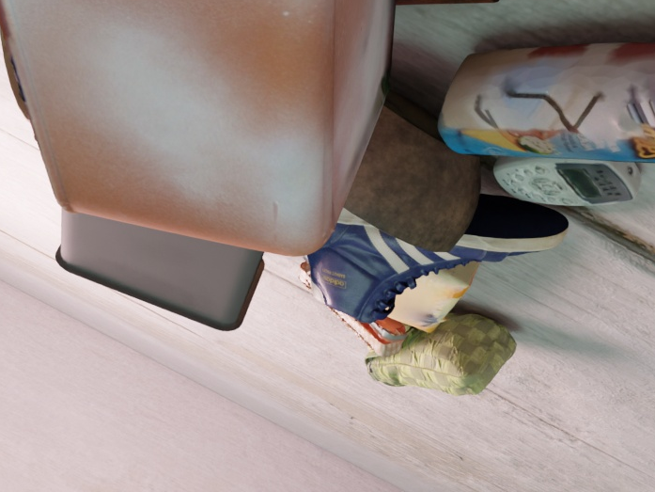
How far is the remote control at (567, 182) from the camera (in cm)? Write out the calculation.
Edge pixels: (495, 178), (639, 185)
Real size parallel to the image plane ≈ 11.1 cm
Size in pixels = √((639 − 495)² + (185 − 178)²) = 144 px
Focal length ≈ 860 px
Distance from the camera = focal length × real size ÷ size in pixels = 860 × 11.1 ÷ 144 = 66.3 cm
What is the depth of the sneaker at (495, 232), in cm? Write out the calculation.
Edge pixels: (325, 305), (551, 209)
Real size parallel to the image plane ≈ 21.5 cm
Size in pixels = √((551 − 325)² + (305 − 209)²) = 246 px
Distance from the camera = focal length × real size ÷ size in pixels = 860 × 21.5 ÷ 246 = 75.2 cm
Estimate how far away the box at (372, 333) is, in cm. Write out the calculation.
Edge pixels: (299, 277), (402, 344)
Real size parallel to the image plane ≈ 14.8 cm
Size in pixels = √((402 − 299)² + (344 − 277)²) = 123 px
Distance from the camera = focal length × real size ÷ size in pixels = 860 × 14.8 ÷ 123 = 103.5 cm
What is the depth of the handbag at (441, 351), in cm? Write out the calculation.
Edge pixels: (368, 354), (513, 354)
Real size parallel to the image plane ≈ 17.6 cm
Size in pixels = 513 − 368 = 145 px
Distance from the camera = focal length × real size ÷ size in pixels = 860 × 17.6 ÷ 145 = 104.4 cm
